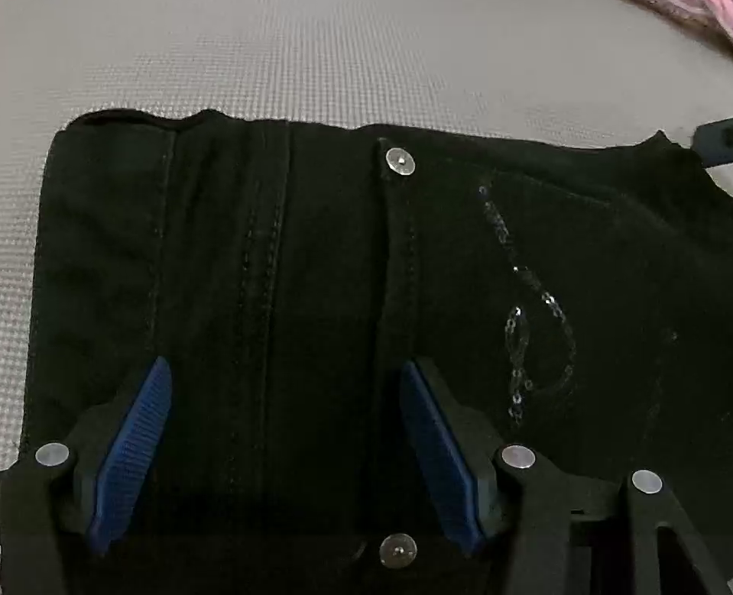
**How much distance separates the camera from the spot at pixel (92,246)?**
10.6 cm.

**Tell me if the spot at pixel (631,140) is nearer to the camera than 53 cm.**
Yes.

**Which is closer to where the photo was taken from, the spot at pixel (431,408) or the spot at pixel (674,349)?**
The spot at pixel (431,408).

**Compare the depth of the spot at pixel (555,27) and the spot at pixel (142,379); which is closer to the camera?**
The spot at pixel (142,379).

